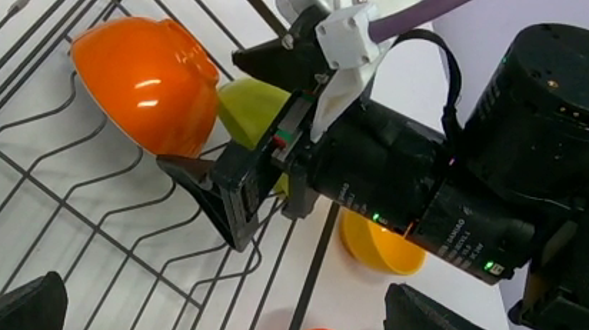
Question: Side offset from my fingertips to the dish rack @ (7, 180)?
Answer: 0.160 metres left

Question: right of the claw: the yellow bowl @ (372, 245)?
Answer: yes

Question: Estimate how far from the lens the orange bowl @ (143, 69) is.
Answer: 0.350 metres

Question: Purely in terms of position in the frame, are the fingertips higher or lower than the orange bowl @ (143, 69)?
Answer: lower

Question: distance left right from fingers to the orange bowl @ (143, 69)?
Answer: 0.061 metres left

